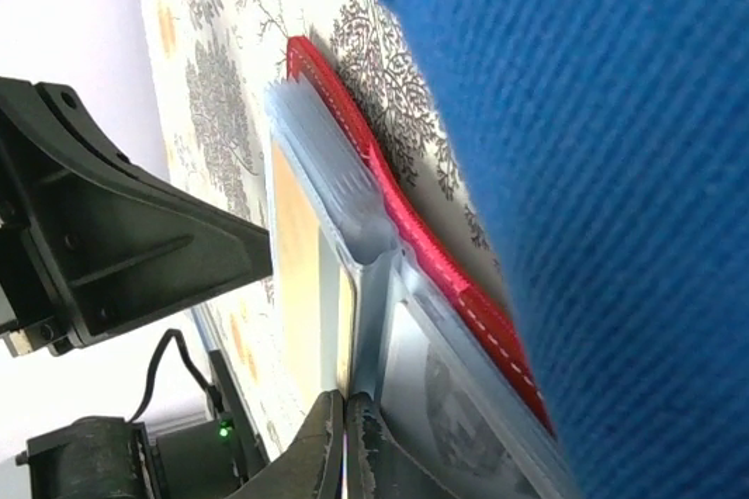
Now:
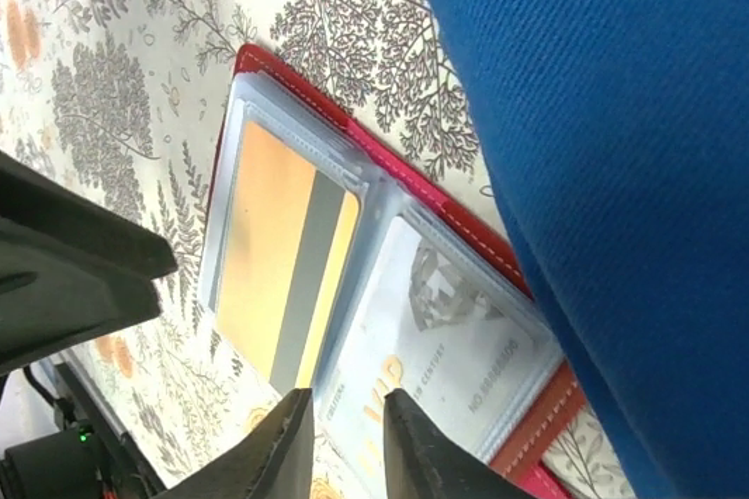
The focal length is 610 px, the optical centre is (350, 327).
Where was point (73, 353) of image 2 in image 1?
[222, 342]
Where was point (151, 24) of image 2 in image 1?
[239, 24]
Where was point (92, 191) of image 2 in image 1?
[218, 195]
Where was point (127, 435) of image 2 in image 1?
[259, 437]
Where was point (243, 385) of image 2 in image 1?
hidden
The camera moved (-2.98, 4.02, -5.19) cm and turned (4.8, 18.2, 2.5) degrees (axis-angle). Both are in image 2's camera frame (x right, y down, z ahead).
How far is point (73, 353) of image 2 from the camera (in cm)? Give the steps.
Match in image 1: (222, 342)
Lens distortion: small
Corrected for the turn = (222, 342) rotated by (-4.8, -18.2, -2.5) degrees = (-2, 410)
Disparity in x = -2 - 73 = -75 px
Pixels from centre = -2 - 350 = -352 px
Depth = (focal length · move right - pixels from centre · move ahead) / disparity = (610 · (-2.98) - (-352) · (-5.19)) / (-75) = (-1817.8 - 1826.88) / (-75) = -3644.68 / (-75) = 48.6 cm
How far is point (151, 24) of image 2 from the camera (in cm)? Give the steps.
Match in image 1: (239, 24)
Lens distortion: small
Corrected for the turn = (239, 24) rotated by (-4.8, -18.2, -2.5) degrees = (14, 64)
Disparity in x = 14 - 151 = -137 px
Pixels from centre = 14 - 350 = -336 px
Depth = (focal length · move right - pixels from centre · move ahead) / disparity = (610 · (-2.98) - (-336) · (-5.19)) / (-137) = (-1817.8 - 1743.84) / (-137) = -3561.64 / (-137) = 26.0 cm
